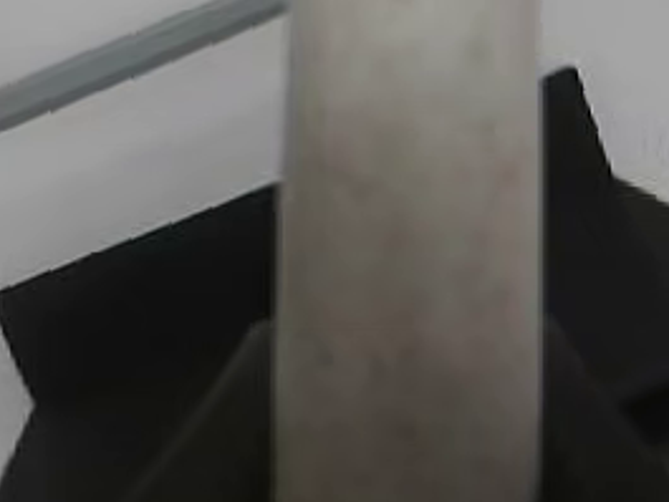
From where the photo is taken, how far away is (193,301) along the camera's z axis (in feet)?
1.046

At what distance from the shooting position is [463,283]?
0.273ft

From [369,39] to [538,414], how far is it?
0.106 feet

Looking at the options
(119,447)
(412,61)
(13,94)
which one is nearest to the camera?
(412,61)

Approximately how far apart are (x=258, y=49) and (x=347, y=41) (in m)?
0.231

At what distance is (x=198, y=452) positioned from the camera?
9.5 cm

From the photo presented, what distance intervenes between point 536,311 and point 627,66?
0.240m

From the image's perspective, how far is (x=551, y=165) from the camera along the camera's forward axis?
31.9 centimetres

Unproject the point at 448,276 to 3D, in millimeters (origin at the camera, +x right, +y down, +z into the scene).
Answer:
(8, 2, 83)

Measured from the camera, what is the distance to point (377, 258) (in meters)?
0.083

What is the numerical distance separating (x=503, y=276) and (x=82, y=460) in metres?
0.201

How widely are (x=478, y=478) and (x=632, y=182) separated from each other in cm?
25.0

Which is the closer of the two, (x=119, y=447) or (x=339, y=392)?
(x=339, y=392)

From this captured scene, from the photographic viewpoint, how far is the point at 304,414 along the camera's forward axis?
8.7cm

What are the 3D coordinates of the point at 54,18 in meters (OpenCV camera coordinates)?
(-0.067, -0.056, 0.301)

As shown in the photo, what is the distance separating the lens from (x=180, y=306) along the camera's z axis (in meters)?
0.319

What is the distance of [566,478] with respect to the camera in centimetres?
8.9

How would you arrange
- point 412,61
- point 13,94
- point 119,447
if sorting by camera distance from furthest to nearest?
point 13,94 → point 119,447 → point 412,61

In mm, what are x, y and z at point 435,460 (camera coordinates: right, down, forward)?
(7, 14, 84)

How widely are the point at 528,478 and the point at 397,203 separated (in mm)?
23

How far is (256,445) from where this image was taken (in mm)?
95

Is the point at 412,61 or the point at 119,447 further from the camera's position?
the point at 119,447

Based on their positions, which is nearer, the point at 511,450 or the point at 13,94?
the point at 511,450
